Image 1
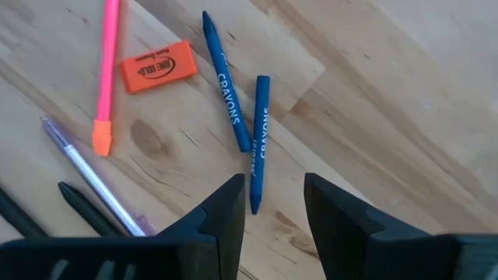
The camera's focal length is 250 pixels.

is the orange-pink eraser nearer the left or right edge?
left

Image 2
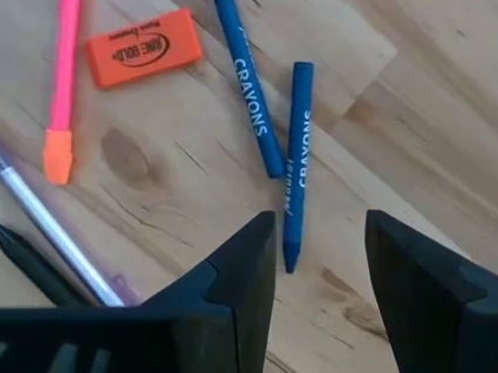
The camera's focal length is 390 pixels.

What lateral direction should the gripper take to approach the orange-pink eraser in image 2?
left

